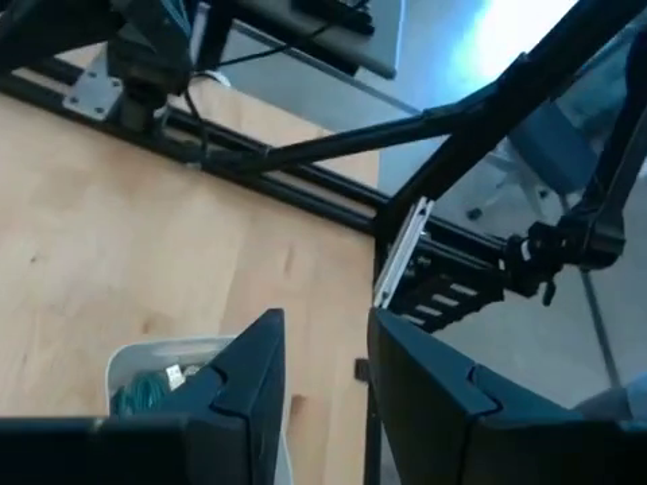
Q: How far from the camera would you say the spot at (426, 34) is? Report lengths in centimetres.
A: Approx. 283.0 cm.
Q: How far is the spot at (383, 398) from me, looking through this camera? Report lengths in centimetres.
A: Approx. 9.5 cm.
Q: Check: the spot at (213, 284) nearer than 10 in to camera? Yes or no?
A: No.
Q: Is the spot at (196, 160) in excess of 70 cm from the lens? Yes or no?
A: No.
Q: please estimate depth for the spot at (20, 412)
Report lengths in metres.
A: Approx. 0.342 m.
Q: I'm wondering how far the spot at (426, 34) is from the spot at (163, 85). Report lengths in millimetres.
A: Approx. 2741 mm.
